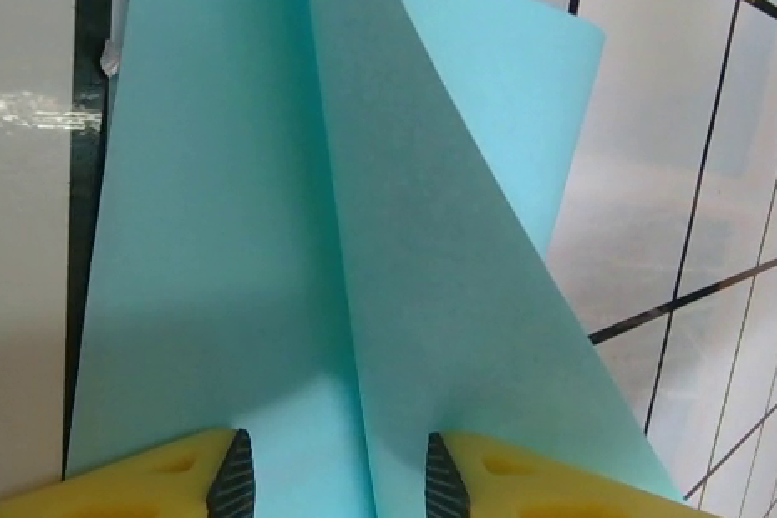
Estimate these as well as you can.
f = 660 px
The paper at 219,325 — how much sideways and how much up or down to line up?
[a] left by 1.6 cm, down by 2.0 cm [b] left by 1.6 cm, up by 2.0 cm
Answer: b
